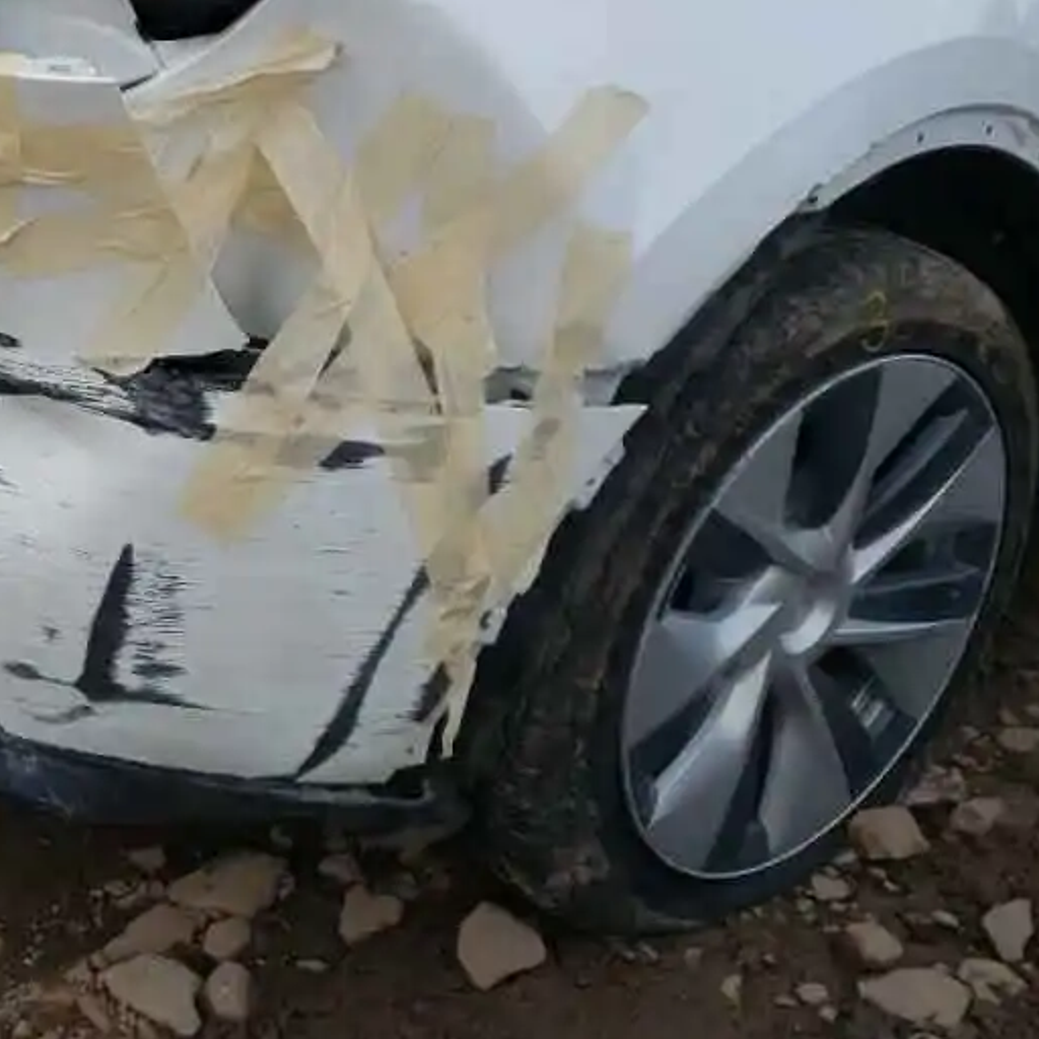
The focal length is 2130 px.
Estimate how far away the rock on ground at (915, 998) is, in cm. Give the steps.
Edge pixels: (857, 984), (970, 1005)
Real size ≈ 11.8 cm
Size in pixels = √((970 − 857)² + (1005 − 984)²) = 115 px
Depth = focal length × real size ÷ size in pixels = 2130 × 11.8 ÷ 115 = 218.6 cm
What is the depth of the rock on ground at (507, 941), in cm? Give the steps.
Edge pixels: (459, 966), (538, 930)
Real size ≈ 9.0 cm
Size in pixels = √((538 − 459)² + (966 − 930)²) = 87 px
Depth = focal length × real size ÷ size in pixels = 2130 × 9.0 ÷ 87 = 220.3 cm
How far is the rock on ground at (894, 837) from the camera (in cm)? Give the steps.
Edge pixels: (850, 840), (928, 840)
Real size ≈ 8.7 cm
Size in pixels = 928 − 850 = 78 px
Depth = focal length × real size ÷ size in pixels = 2130 × 8.7 ÷ 78 = 237.6 cm
